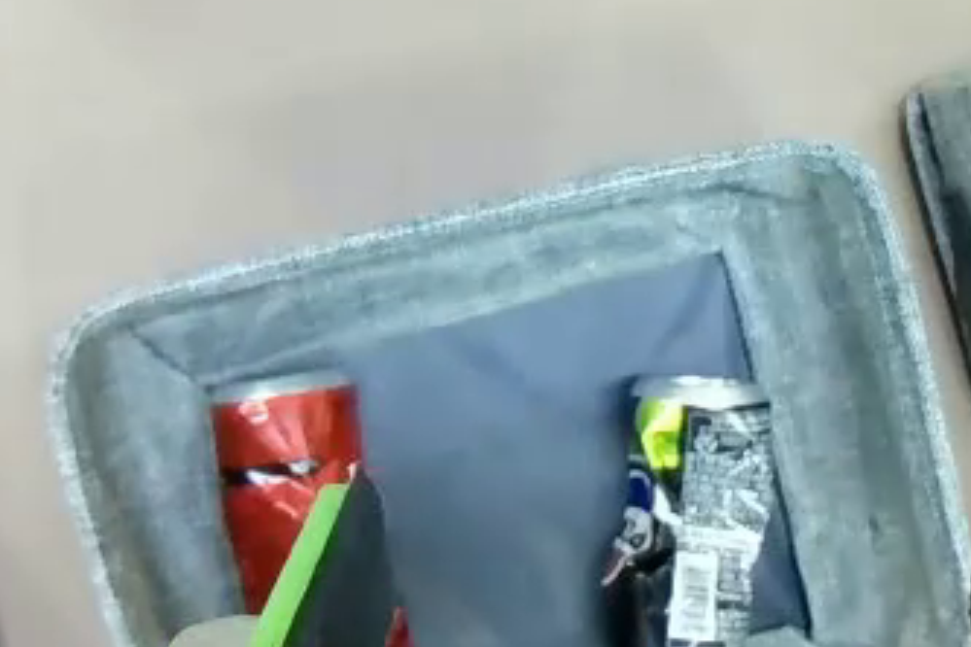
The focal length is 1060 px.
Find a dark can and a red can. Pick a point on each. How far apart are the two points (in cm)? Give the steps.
Dark can: at (698, 473), depth ≈ 36.2 cm
Red can: at (284, 429), depth ≈ 33.3 cm
Offset across the image ≈ 13.9 cm
Depth offset = 36.2 - 33.3 = 2.9 cm
Straight-line distance = √(offset across the image² + depth offset²) = √(13.9² + 2.9²) = 14.2 cm
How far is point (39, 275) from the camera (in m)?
0.36
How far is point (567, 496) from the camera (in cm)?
38.5
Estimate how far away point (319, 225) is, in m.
0.38
